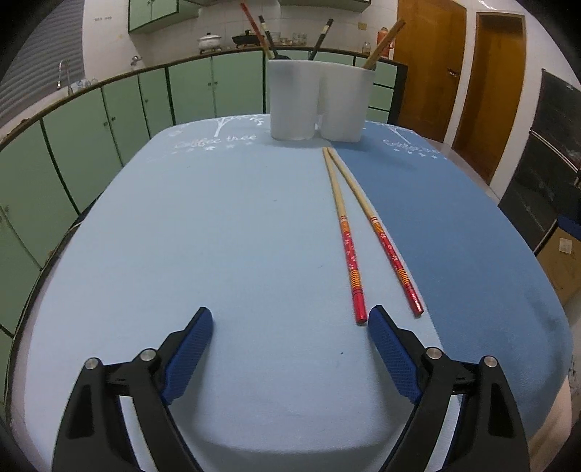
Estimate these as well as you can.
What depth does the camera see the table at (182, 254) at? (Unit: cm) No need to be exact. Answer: Depth: 15 centimetres.
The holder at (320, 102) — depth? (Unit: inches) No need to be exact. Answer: Around 10 inches.
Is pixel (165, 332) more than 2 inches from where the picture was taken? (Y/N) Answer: Y.
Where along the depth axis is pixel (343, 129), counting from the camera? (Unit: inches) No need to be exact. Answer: That's 12 inches.
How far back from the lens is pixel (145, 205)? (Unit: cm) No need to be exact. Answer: Its depth is about 19 centimetres.
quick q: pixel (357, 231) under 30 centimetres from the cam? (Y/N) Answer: Y.
